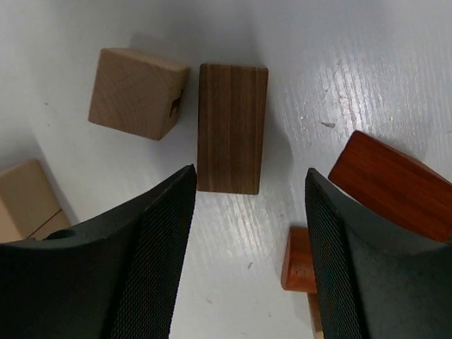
For horizontal centring in the image, the tan cube at 23,203 has to move to the right.
The tan cube at 23,203, as compared with the dark brown block at 232,91, is found further to the left in the image.
Vertical direction of the tan cube at 23,203 from the dark brown block at 232,91 in the frame: down
